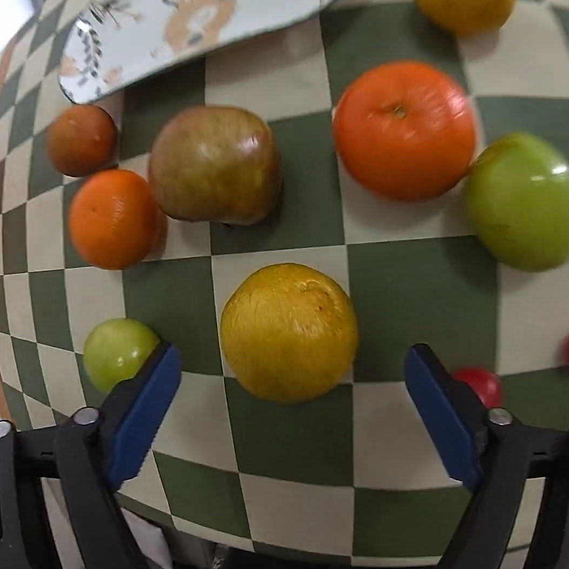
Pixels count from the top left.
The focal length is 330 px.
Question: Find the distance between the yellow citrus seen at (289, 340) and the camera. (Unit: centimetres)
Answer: 12.4 cm

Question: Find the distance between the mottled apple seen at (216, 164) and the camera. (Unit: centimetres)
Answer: 12.6 cm

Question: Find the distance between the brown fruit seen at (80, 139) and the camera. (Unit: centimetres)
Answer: 18.2 cm

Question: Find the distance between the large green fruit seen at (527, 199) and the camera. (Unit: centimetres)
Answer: 9.2 cm

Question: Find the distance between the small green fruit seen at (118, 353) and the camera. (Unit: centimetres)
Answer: 17.1 cm

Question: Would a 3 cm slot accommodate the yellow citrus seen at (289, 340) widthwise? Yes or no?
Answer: no

